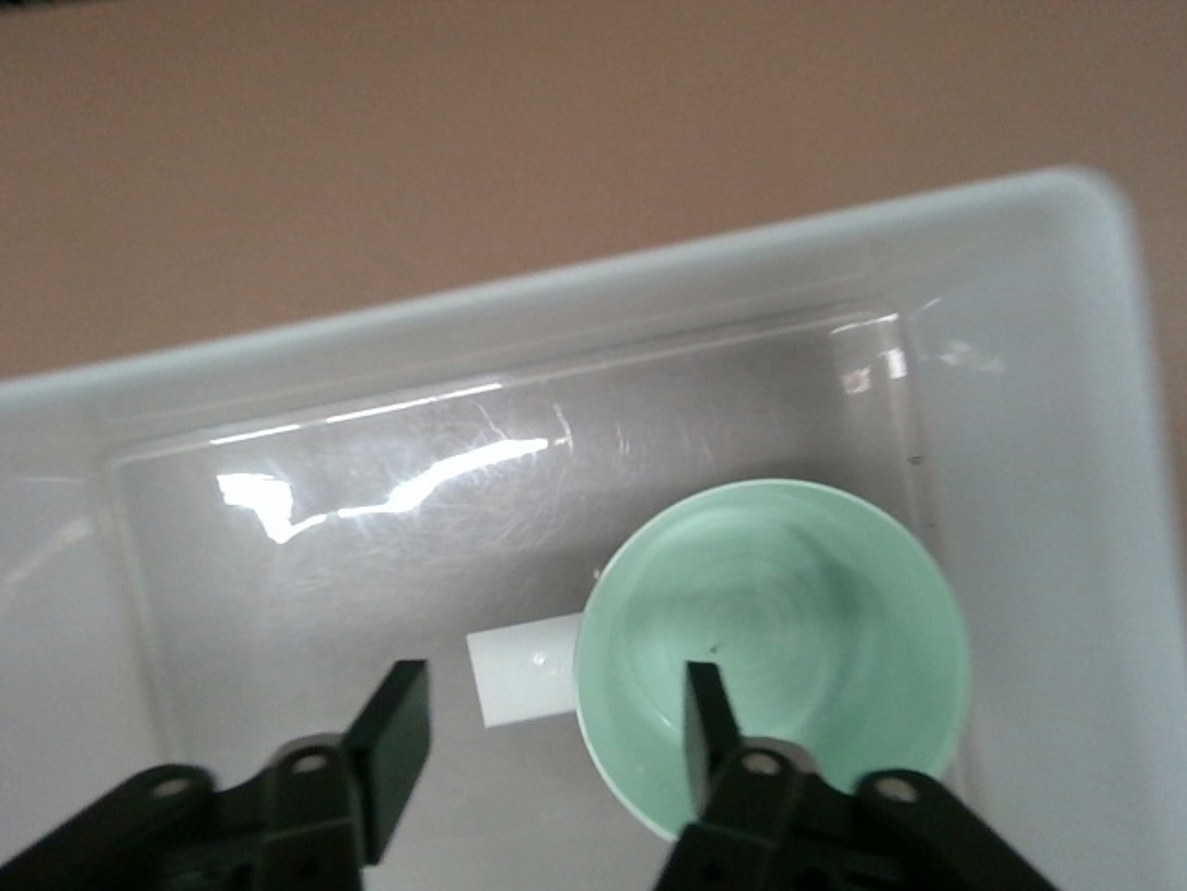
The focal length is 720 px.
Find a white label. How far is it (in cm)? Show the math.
Pixel: (525, 671)
Edges: (523, 625), (541, 718)
Span in the image = √((541 - 523)² + (718 - 625)²) = 95 px
Real span ≈ 3.6 cm
Depth = focal length × real span / span in the image = 720 × 3.6 / 95 = 27.3 cm
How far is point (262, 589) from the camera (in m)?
0.264
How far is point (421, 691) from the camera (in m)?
0.155
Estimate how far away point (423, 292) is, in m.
0.260
